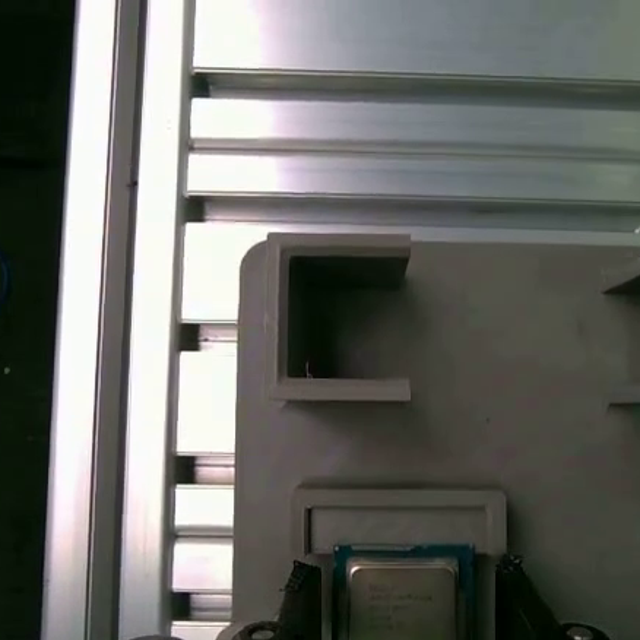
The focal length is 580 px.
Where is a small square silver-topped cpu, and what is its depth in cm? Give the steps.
Position in the image: (399, 624)
Edges: (344, 620), (456, 620)
Apparent size = 456 - 344 = 112 px
Actual size ≈ 2.9 cm
Depth = focal length · actual size / apparent size = 580 · 2.9 / 112 = 15.0 cm
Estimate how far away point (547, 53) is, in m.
0.184
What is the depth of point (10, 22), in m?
1.046
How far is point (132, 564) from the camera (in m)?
0.171
